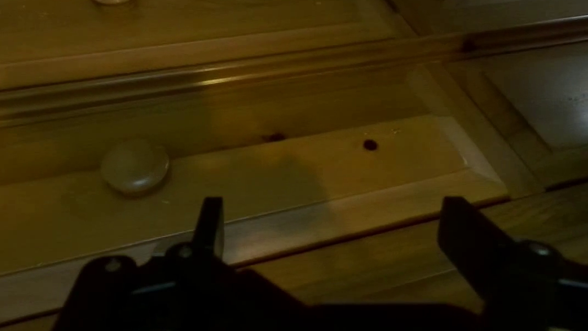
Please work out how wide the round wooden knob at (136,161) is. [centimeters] about 4.5 cm
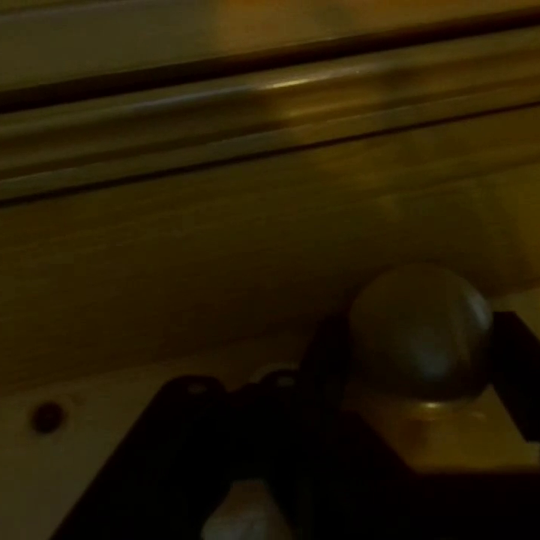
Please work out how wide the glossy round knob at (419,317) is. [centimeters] about 3.8 cm
